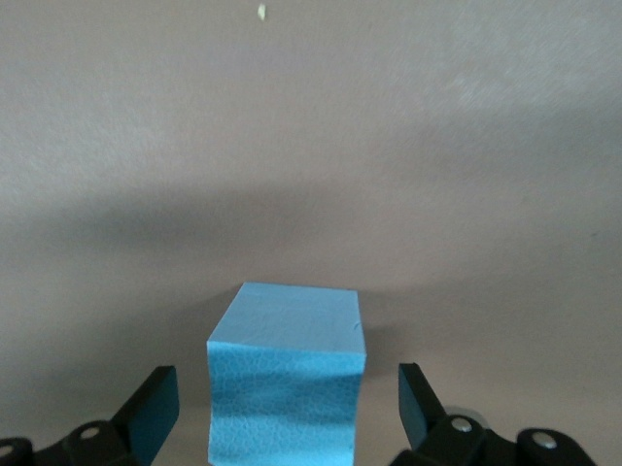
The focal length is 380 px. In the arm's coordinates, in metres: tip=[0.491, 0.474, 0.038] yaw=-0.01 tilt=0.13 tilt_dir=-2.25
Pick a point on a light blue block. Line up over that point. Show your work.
Light blue block: at (286, 347)
Spot straight below the gripper: (288, 371)
Offset right in the picture ≈ 0.002 m
Offset up in the picture ≈ 0.024 m
Picture right, in the arm's axes = (cos(yaw), sin(yaw)) = (cos(-0.01), sin(-0.01)) = (1.000, -0.010)
Picture up, in the arm's axes = (-sin(yaw), cos(yaw)) = (0.010, 1.000)
Move = offset right * picture right + offset up * picture up = 0.002 * (1.000, -0.010) + 0.024 * (0.010, 1.000) = (0.002, 0.024) m
Goal = tip + move = (0.491, 0.474) + (0.002, 0.024) = (0.493, 0.498) m
Distance to move = sqrt(0.002^2 + 0.024^2) = 0.024 m
Lined up to begin with (within 0.02 m)? 0.024 >= 0.02, so no
